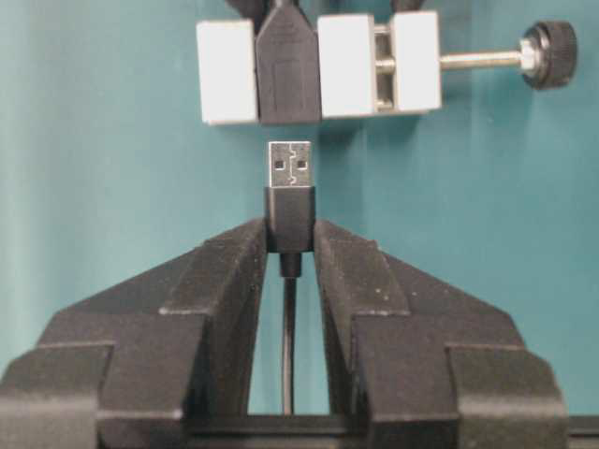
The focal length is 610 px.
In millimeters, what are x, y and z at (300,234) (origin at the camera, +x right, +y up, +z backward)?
(1, 0, -176)

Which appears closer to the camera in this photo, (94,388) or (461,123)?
(94,388)

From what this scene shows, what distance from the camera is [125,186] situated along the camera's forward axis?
219mm

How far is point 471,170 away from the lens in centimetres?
22.2

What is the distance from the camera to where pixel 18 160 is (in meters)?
0.215

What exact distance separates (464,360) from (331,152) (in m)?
0.148

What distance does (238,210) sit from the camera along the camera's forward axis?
0.723 ft

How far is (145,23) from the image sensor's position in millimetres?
212

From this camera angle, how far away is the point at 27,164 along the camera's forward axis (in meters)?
0.216

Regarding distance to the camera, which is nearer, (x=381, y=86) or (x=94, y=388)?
(x=94, y=388)

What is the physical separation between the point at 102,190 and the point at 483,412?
0.581 ft

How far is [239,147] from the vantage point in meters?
0.218

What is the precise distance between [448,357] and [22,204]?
0.182m

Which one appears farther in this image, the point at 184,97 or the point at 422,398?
the point at 184,97

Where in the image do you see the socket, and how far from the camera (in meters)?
(288,70), 0.189 meters

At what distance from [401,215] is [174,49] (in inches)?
3.96

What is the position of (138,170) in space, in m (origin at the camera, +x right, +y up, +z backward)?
(-0.057, 0.022, -0.218)

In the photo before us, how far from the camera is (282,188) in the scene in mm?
175
